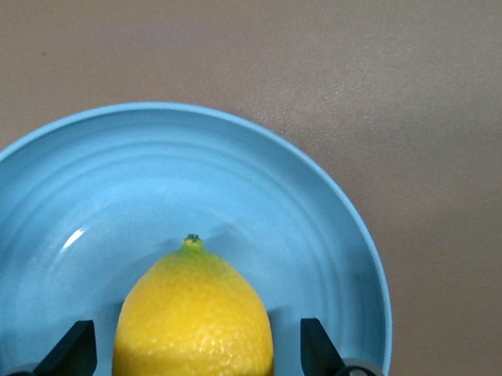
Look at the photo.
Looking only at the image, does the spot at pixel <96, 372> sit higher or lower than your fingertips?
Lower.
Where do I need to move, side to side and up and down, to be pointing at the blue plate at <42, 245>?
Left 66 mm / up 41 mm.
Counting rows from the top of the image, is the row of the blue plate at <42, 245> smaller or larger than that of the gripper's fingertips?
Smaller.
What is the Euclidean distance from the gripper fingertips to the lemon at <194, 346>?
59 mm.
